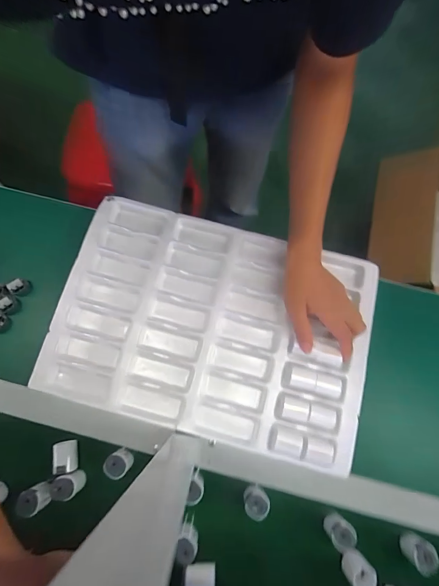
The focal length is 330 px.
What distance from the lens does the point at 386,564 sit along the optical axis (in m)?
0.45

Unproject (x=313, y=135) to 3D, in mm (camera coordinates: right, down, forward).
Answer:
(126, -211, 438)

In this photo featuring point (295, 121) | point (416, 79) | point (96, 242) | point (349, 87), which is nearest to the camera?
point (349, 87)

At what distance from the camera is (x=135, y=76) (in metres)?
0.45

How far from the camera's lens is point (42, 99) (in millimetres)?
830

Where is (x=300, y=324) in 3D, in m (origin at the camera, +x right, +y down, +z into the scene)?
(0.115, 0.045, 0.466)

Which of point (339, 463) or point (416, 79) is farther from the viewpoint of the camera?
point (416, 79)

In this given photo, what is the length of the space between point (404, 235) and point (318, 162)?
68.5 cm

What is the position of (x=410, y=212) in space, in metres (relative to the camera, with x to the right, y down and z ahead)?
(0.572, -0.240, 0.978)

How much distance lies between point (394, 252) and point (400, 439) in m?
0.56

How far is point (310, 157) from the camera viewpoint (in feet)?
1.46

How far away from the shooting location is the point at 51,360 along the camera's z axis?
18.62 inches

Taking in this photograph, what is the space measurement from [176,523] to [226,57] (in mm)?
852

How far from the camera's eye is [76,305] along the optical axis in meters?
0.50

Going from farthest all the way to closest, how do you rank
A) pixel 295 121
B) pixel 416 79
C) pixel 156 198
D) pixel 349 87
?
pixel 416 79
pixel 156 198
pixel 295 121
pixel 349 87

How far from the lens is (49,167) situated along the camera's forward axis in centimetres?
87.1

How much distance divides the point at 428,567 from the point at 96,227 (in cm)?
64.2

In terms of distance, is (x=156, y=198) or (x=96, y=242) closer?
(x=96, y=242)

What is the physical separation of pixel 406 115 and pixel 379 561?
1.68m

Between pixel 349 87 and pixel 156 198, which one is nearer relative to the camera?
pixel 349 87

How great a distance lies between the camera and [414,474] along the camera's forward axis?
63.0 cm

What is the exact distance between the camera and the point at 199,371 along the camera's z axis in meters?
0.47

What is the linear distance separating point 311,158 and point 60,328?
1.414ft
